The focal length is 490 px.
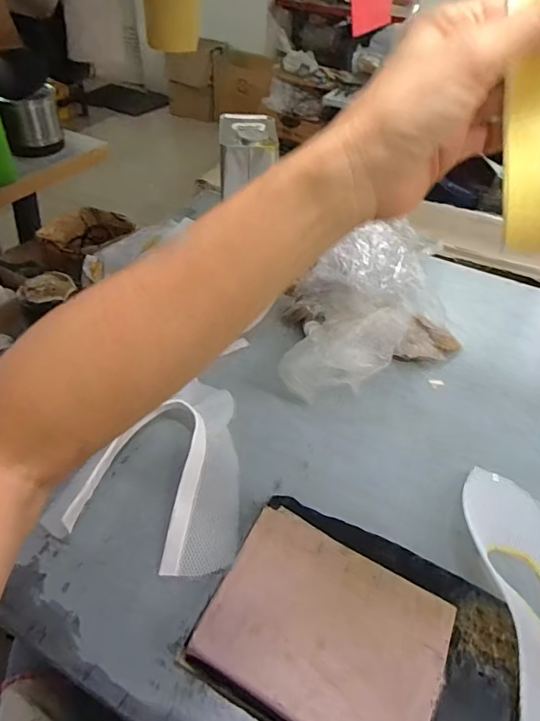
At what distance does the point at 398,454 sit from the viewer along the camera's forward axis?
0.687m

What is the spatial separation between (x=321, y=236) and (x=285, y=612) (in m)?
0.402

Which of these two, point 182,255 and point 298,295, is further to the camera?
point 298,295

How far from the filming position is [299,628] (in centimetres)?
48.5

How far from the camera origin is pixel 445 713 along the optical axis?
443 mm

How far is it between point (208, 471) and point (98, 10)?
0.501 meters

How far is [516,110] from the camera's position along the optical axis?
0.229 m

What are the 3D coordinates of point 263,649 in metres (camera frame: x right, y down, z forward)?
(-0.007, 0.275, 0.475)

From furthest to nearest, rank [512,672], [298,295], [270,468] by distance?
[298,295], [270,468], [512,672]

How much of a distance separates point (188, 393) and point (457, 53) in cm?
58.1

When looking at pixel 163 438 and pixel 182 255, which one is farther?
pixel 163 438

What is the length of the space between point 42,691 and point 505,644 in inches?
20.41

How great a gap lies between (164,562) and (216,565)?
0.058 metres

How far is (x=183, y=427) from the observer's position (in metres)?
0.686

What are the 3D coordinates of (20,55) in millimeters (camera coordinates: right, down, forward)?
(-232, -283, 449)

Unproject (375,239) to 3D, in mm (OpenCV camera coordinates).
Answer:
(161, -184, 745)

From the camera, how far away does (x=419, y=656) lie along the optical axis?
46.5 centimetres

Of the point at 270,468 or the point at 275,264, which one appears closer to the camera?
the point at 275,264

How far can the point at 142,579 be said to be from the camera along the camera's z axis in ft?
1.815

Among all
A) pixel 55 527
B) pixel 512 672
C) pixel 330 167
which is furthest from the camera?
pixel 55 527

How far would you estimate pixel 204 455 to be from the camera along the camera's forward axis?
63.4cm

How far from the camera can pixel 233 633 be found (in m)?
0.483

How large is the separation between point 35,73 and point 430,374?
66.4 cm
